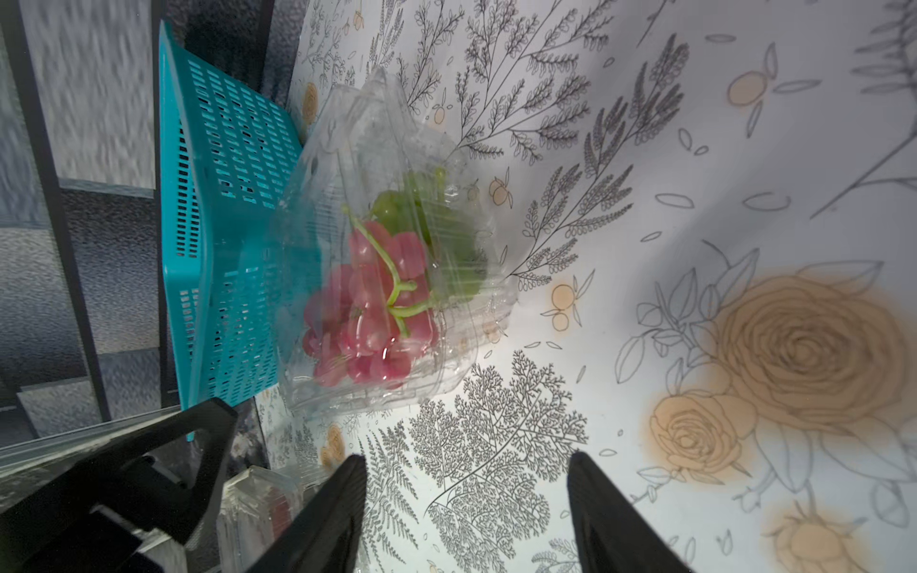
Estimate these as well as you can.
Tell me whether the teal basket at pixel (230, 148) sits left of the fingers.
Answer:
yes
Along the gripper's pointing direction, how far is the fingertip plane from the teal basket? Give it in centimetres. A rough figure will do.
Answer:
21 cm
Should the gripper go up or down in the onboard camera view so it's aimed squarely at the teal basket?
Answer:
up
